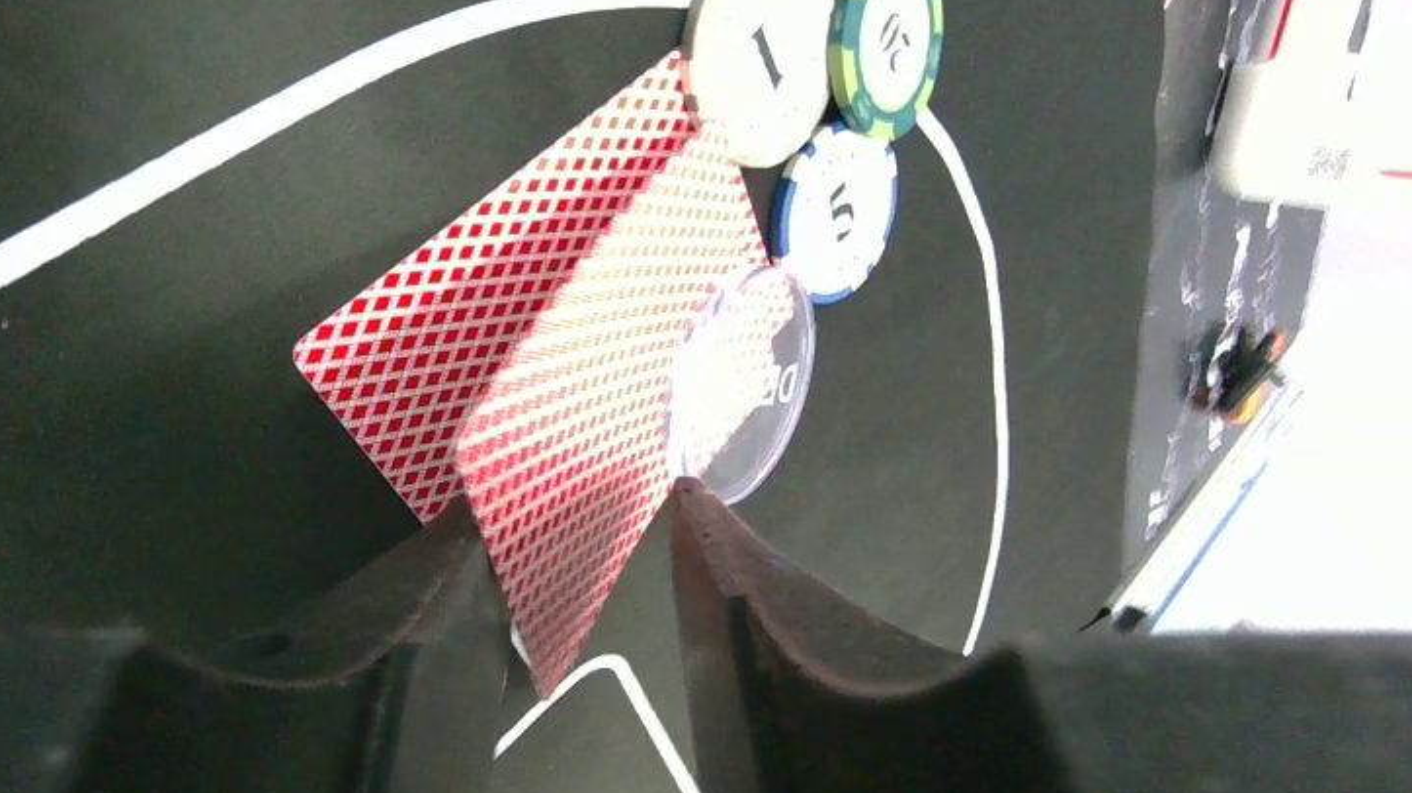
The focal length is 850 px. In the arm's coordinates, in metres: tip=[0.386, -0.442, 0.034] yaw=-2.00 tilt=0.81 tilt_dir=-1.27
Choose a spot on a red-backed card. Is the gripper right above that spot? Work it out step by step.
Red-backed card: pixel (582, 403)
Spot straight below the gripper: (590, 491)
Error right in the picture ≈ -0.003 m
Error up in the picture ≈ 0.018 m
Picture right, in the arm's axes = (cos(yaw), sin(yaw)) = (cos(-2.00), sin(-2.00)) = (-0.416, -0.909)
Picture up, in the arm's axes = (-sin(yaw), cos(yaw)) = (0.909, -0.416)
Move = error right * picture right + error up * picture up = -0.003 * (-0.416, -0.909) + 0.018 * (0.909, -0.416) = (0.018, -0.005) m
Target = tip + move = (0.386, -0.442) + (0.018, -0.005) = (0.404, -0.447) m
Distance to move = sqrt(0.018^2 + (-0.005)^2) = 0.019 m
Lined up (within 0.02 m)? 0.019 < 0.02, so yes
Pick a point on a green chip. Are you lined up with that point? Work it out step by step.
Green chip: pixel (889, 32)
Spot straight below the gripper: (590, 491)
Error right in the picture ≈ 0.080 m
Error up in the picture ≈ 0.077 m
Picture right, in the arm's axes = (cos(yaw), sin(yaw)) = (cos(-2.00), sin(-2.00)) = (-0.416, -0.909)
Picture up, in the arm's axes = (-sin(yaw), cos(yaw)) = (0.909, -0.416)
Move = error right * picture right + error up * picture up = 0.080 * (-0.416, -0.909) + 0.077 * (0.909, -0.416) = (0.037, -0.105) m
Target = tip + move = (0.386, -0.442) + (0.037, -0.105) = (0.423, -0.547) m
Distance to move = sqrt(0.037^2 + (-0.105)^2) = 0.111 m
Lined up (within 0.02 m)? 0.111 >= 0.02, so no
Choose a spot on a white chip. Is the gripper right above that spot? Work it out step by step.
White chip: pixel (758, 51)
Spot straight below the gripper: (590, 491)
Error right in the picture ≈ 0.045 m
Error up in the picture ≈ 0.073 m
Picture right, in the arm's axes = (cos(yaw), sin(yaw)) = (cos(-2.00), sin(-2.00)) = (-0.416, -0.909)
Picture up, in the arm's axes = (-sin(yaw), cos(yaw)) = (0.909, -0.416)
Move = error right * picture right + error up * picture up = 0.045 * (-0.416, -0.909) + 0.073 * (0.909, -0.416) = (0.048, -0.071) m
Target = tip + move = (0.386, -0.442) + (0.048, -0.071) = (0.434, -0.513) m
Distance to move = sqrt(0.048^2 + (-0.071)^2) = 0.086 m
Lined up (within 0.02 m)? 0.086 >= 0.02, so no
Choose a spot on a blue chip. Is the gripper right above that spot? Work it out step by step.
Blue chip: pixel (836, 208)
Spot straight below the gripper: (590, 491)
Error right in the picture ≈ 0.073 m
Error up in the picture ≈ 0.042 m
Picture right, in the arm's axes = (cos(yaw), sin(yaw)) = (cos(-2.00), sin(-2.00)) = (-0.416, -0.909)
Picture up, in the arm's axes = (-sin(yaw), cos(yaw)) = (0.909, -0.416)
Move = error right * picture right + error up * picture up = 0.073 * (-0.416, -0.909) + 0.042 * (0.909, -0.416) = (0.008, -0.084) m
Target = tip + move = (0.386, -0.442) + (0.008, -0.084) = (0.394, -0.526) m
Distance to move = sqrt(0.008^2 + (-0.084)^2) = 0.084 m
Lined up (within 0.02 m)? 0.084 >= 0.02, so no
